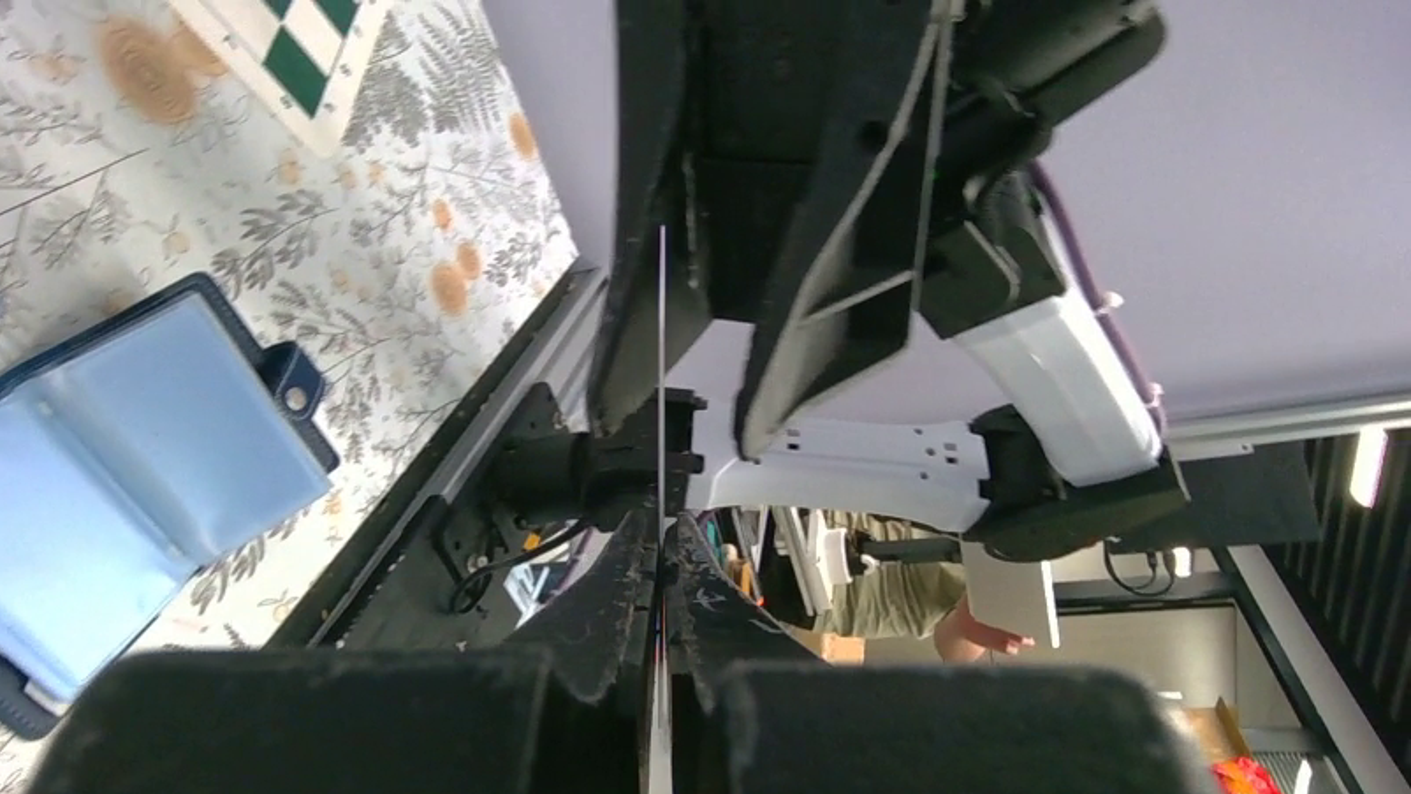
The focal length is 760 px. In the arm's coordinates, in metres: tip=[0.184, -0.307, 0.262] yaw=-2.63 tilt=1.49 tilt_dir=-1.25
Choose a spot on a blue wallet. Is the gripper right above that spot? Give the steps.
Blue wallet: pixel (139, 449)
Spot straight below the gripper: left of the picture
Gap right in the picture ~ 0.036 m
Gap up in the picture ~ 0.077 m
Picture right, in the arm's axes = (cos(yaw), sin(yaw)) = (cos(-2.63), sin(-2.63)) = (-0.872, -0.490)
Picture up, in the arm's axes = (-sin(yaw), cos(yaw)) = (0.490, -0.872)
Move = gap right * picture right + gap up * picture up = 0.036 * (-0.872, -0.490) + 0.077 * (0.490, -0.872) = (0.006, -0.085) m
Target = tip + move = (0.184, -0.307) + (0.006, -0.085) = (0.190, -0.392) m
Length of the move = sqrt(0.006**2 + (-0.085)**2) = 0.085 m
Lined up (within 0.02 m)? 0.085 >= 0.02, so no
